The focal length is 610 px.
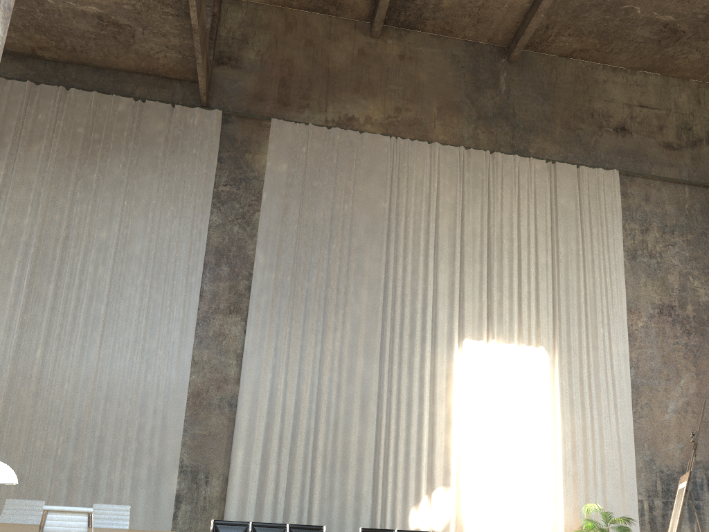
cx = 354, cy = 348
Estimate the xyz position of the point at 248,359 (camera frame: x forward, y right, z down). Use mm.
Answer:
(11096, -1938, 198)

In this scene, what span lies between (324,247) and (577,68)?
769 centimetres

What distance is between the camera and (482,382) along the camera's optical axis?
38.6 ft

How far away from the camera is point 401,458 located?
11.2 metres

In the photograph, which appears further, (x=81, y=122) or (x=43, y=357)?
(x=81, y=122)

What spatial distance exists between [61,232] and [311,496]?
658 centimetres

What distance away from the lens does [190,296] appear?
36.8 feet

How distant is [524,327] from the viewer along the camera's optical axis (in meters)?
12.2

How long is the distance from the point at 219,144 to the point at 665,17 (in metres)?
9.80

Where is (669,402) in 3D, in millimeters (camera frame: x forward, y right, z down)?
(12530, 6494, 1107)

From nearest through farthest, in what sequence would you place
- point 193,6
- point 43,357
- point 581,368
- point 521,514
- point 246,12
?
point 193,6, point 43,357, point 521,514, point 581,368, point 246,12

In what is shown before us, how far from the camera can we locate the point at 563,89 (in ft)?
45.9

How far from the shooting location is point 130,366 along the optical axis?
10707mm

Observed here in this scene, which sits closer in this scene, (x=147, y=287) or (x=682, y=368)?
(x=147, y=287)

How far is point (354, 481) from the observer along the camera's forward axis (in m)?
10.9

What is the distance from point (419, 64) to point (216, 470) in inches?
381

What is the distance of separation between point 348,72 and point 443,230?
4.11m

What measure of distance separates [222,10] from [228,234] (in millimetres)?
5149

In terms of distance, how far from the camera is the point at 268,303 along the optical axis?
11425 mm

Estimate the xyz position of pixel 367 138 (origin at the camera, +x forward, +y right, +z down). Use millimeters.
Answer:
(12625, 266, -4358)

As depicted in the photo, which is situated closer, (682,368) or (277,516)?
(277,516)

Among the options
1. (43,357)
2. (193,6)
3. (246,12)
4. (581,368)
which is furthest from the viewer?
(246,12)

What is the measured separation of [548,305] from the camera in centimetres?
1242
